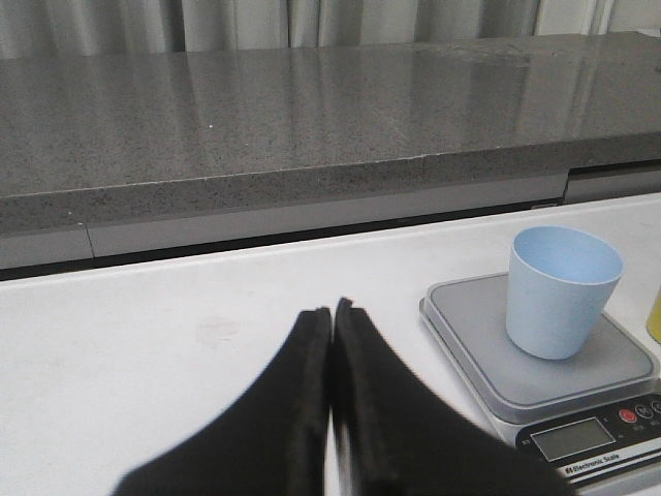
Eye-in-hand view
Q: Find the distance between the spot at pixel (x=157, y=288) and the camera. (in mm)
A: 522
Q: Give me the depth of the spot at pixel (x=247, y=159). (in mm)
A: 571
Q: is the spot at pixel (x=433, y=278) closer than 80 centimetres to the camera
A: yes
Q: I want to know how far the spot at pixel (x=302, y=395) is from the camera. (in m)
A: 0.080
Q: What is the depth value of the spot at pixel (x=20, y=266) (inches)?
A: 21.0
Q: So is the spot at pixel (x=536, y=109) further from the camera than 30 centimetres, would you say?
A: yes
